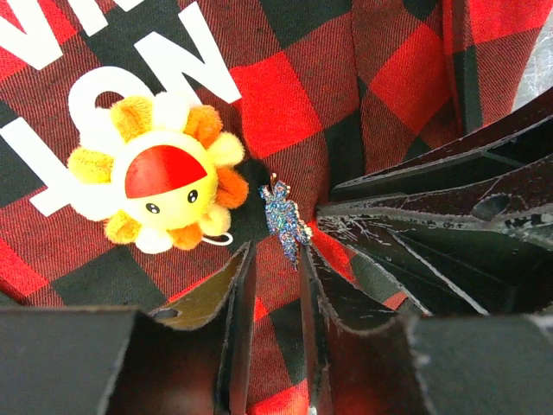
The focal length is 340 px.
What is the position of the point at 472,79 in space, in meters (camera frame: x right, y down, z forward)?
(0.091, -0.061, 0.159)

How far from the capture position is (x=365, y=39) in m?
0.148

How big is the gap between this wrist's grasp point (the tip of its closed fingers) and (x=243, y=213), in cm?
2.5

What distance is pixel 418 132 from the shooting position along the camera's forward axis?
167 mm

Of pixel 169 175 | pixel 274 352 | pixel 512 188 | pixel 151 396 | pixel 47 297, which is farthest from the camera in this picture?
pixel 274 352

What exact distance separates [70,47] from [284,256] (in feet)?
0.409

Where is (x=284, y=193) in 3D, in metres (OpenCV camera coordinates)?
(0.002, -0.007, 0.155)

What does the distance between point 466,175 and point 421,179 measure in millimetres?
16

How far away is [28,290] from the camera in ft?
0.480

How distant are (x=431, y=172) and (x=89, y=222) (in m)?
0.141

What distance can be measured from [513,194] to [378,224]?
4.6cm

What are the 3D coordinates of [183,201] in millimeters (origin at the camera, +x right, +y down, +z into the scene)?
(-39, -3, 134)

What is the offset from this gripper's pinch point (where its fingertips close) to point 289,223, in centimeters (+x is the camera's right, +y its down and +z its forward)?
(0.6, -1.2, 0.8)

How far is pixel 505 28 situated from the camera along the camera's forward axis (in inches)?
5.99

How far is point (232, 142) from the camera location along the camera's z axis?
14.2cm

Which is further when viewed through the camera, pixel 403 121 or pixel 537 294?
pixel 403 121

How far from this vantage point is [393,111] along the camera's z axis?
0.526 ft

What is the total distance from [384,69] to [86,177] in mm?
134

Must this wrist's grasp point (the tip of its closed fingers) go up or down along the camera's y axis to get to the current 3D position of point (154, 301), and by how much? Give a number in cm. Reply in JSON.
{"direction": "down", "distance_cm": 2.6}

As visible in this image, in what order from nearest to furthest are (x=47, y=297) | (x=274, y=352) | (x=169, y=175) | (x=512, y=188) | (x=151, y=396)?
1. (x=151, y=396)
2. (x=512, y=188)
3. (x=169, y=175)
4. (x=47, y=297)
5. (x=274, y=352)

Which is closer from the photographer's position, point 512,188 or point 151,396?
point 151,396

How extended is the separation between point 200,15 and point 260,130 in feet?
0.164

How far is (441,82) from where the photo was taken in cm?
16.1

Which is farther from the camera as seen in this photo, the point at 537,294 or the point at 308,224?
the point at 308,224

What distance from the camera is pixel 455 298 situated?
0.393 feet

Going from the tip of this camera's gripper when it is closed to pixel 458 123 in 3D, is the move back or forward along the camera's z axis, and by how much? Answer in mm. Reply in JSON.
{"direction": "forward", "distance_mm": 21}

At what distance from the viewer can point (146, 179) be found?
0.420 feet
